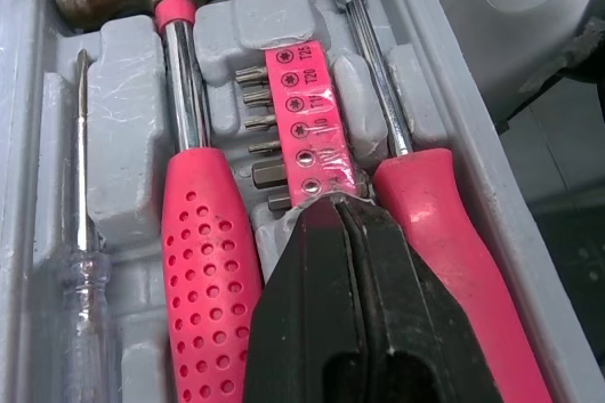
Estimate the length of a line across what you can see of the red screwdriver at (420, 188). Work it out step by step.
Real span ≈ 1.8 cm
Opposite edges: (382, 204), (453, 175)
Apparent span = √((453 - 382)² + (204 - 175)²) = 77 px
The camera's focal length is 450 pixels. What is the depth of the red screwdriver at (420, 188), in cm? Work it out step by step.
Distance = focal length · real span / apparent span = 450 · 1.8 / 77 = 10.5 cm
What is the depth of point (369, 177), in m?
0.117
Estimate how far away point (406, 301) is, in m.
0.063
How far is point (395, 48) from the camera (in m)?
0.128
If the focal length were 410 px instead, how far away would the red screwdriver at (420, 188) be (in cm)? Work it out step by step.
Distance = focal length · real span / apparent span = 410 · 1.8 / 77 = 9.6 cm
